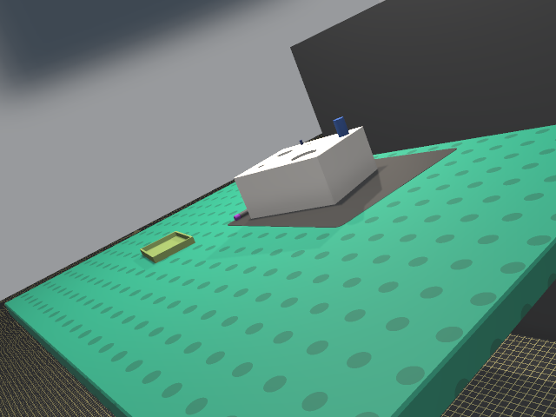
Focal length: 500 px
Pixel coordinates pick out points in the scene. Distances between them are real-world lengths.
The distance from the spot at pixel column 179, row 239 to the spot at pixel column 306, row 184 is 29.7cm.
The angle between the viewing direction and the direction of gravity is 77 degrees.
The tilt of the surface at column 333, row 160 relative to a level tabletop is 90 degrees.
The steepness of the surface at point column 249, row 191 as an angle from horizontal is 90 degrees.
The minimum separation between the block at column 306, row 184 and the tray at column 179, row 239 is 10.6cm.
